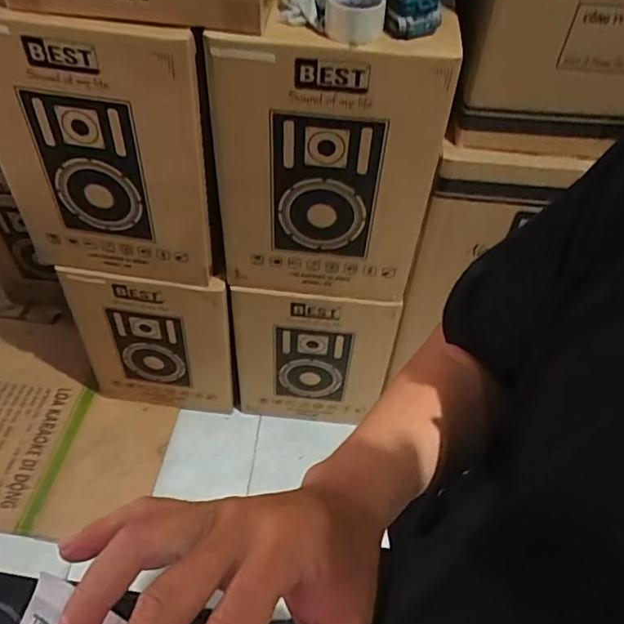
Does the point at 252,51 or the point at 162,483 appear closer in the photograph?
the point at 252,51

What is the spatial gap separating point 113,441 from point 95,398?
0.510 ft

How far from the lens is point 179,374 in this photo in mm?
1518

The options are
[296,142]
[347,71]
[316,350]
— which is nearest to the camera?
[347,71]

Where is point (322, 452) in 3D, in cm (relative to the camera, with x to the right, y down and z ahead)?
(2.9, 41.0, 160.0)

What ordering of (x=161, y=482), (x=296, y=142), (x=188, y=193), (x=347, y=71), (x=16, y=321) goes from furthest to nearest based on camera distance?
(x=16, y=321), (x=161, y=482), (x=188, y=193), (x=296, y=142), (x=347, y=71)

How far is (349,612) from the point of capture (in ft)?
0.76

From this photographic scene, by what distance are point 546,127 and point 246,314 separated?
727 millimetres

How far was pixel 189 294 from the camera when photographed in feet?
4.15

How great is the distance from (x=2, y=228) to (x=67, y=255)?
0.54 metres

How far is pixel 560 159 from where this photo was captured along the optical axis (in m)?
1.04

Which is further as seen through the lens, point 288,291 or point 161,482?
point 161,482

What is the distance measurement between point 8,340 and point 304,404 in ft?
3.27

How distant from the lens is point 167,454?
156.2cm

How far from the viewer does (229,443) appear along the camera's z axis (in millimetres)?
1602

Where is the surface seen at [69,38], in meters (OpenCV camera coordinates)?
(-0.359, -0.403, 0.832)

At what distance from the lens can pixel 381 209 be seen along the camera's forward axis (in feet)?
3.46

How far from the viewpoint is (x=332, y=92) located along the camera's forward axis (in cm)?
88.1

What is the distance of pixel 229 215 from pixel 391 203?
1.095ft

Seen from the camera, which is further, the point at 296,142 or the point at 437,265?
the point at 437,265

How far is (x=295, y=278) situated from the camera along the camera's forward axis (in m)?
1.20

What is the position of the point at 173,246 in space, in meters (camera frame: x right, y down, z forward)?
(-0.289, -0.136, 1.155)

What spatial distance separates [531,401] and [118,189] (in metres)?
0.94
